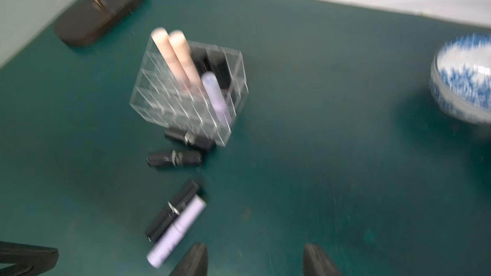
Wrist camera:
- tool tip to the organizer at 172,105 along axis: 26.1 cm
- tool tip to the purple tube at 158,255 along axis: 9.1 cm
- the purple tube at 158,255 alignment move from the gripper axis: Left 11.0 cm and down 12.9 cm
